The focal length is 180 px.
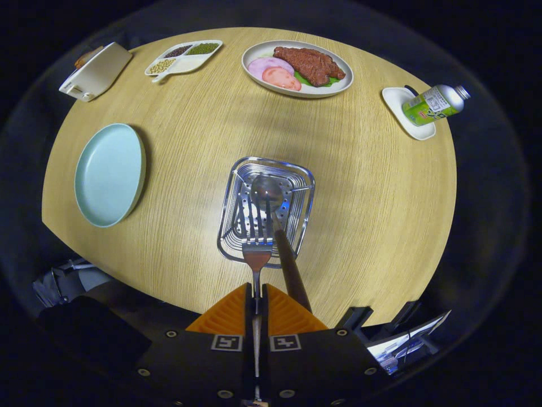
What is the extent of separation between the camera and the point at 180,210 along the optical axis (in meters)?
0.257

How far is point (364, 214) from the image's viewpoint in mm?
257

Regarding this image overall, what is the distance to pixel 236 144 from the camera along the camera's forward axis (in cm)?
25.4

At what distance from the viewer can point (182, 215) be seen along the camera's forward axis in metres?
0.258

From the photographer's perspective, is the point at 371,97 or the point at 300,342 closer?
the point at 300,342

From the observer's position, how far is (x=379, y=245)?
10.25 inches

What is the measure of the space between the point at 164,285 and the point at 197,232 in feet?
0.484

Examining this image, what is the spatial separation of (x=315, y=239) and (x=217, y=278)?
0.169 meters

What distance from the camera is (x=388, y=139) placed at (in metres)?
0.250

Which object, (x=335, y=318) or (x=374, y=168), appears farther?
(x=335, y=318)

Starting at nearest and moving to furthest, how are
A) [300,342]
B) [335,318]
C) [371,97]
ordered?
[300,342], [371,97], [335,318]

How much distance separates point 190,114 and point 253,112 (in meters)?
0.105

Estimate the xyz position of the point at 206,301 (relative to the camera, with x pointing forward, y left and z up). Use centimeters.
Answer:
(26.8, 11.1, -19.6)

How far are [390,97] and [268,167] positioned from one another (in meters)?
0.301

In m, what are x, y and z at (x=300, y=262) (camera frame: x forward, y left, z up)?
(0.266, -0.045, -0.101)

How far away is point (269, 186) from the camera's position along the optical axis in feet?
0.812

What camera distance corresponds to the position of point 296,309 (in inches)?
3.65
